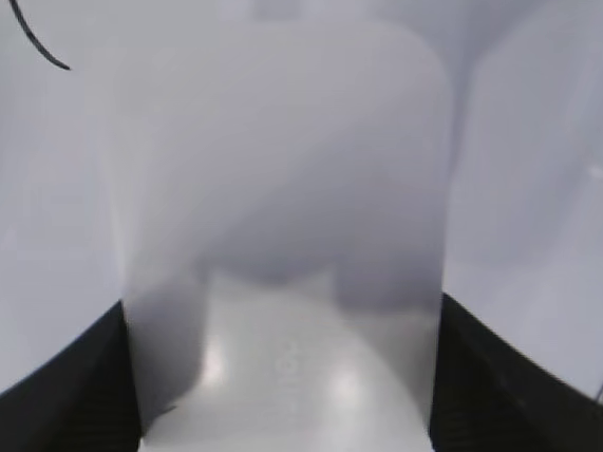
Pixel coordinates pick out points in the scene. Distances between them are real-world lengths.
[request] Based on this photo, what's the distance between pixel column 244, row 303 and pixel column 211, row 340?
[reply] 0.010 meters
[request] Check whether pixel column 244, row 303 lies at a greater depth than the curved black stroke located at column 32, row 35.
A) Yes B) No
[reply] B)
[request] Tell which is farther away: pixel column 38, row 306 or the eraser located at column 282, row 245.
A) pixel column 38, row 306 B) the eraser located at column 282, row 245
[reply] A)
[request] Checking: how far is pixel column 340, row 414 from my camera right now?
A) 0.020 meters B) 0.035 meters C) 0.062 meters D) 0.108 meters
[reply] D)
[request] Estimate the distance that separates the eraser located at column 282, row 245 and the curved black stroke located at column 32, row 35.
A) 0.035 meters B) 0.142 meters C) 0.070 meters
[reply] B)
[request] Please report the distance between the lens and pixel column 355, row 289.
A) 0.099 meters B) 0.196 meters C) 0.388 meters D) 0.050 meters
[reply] A)
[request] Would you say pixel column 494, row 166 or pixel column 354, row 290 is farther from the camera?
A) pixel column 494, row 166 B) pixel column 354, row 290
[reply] A)
